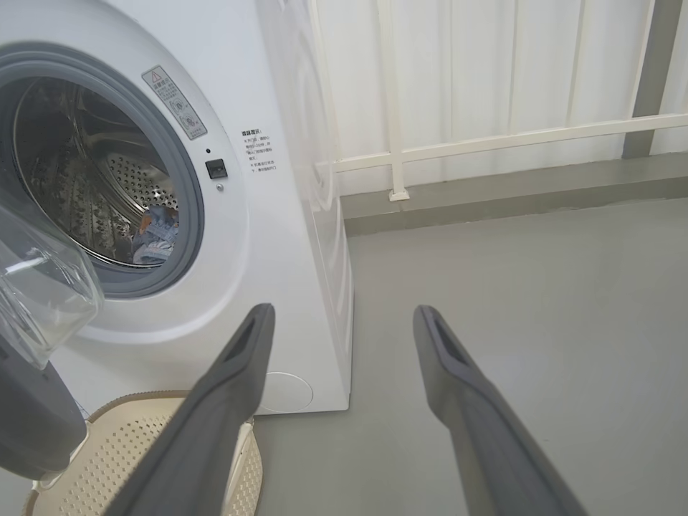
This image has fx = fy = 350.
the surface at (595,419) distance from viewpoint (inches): 21.2
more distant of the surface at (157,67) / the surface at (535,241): surface at (535,241)
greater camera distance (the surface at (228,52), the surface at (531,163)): surface at (531,163)
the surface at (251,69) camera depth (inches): 14.0
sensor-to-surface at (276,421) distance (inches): 24.4
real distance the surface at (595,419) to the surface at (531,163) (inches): 41.7
